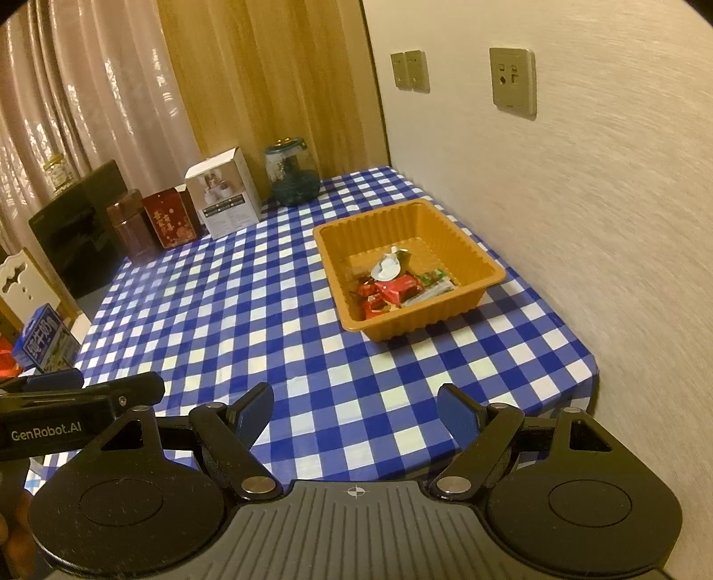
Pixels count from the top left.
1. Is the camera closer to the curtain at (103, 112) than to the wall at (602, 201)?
Nope
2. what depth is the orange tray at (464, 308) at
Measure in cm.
About 42.0 cm.
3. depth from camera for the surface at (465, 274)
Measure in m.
0.462 m or so.
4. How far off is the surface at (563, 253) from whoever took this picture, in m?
Somewhere near 0.352 m.
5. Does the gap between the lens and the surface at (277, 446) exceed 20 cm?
Yep
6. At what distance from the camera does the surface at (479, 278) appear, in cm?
42.9 cm or so.
